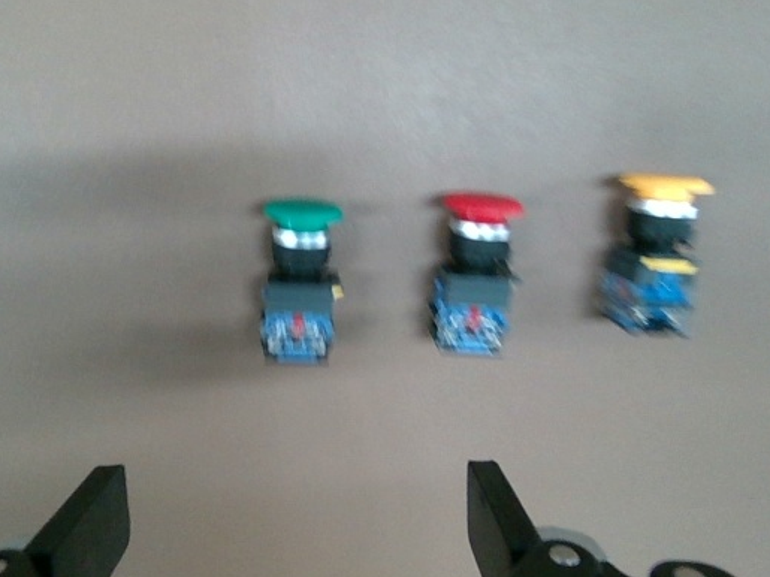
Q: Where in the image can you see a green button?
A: column 299, row 280
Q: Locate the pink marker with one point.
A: Pink marker not visible.
